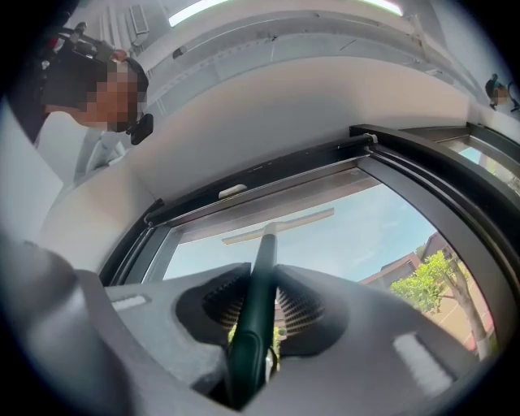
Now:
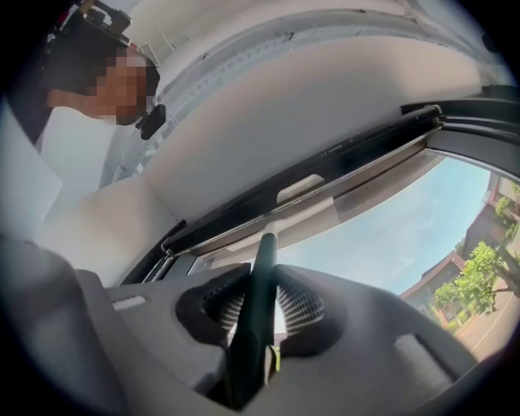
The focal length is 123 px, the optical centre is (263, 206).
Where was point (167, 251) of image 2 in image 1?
[149, 223]
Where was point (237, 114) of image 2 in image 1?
[204, 124]
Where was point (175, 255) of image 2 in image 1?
[155, 226]
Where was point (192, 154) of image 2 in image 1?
[168, 149]
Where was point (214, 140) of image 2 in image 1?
[186, 141]
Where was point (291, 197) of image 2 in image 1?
[226, 196]
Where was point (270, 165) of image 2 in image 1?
[227, 165]
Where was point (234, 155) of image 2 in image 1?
[200, 155]
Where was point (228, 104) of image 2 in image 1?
[198, 114]
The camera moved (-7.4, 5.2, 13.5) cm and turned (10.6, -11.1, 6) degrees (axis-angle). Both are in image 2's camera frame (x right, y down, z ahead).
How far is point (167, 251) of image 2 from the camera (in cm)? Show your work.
Same point in image 1: (149, 223)
Lens distortion: too large to triangulate
Depth: about 28.3 cm
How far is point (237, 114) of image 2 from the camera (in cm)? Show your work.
Same point in image 1: (204, 124)
Lens distortion: too large to triangulate
Depth: about 25.7 cm
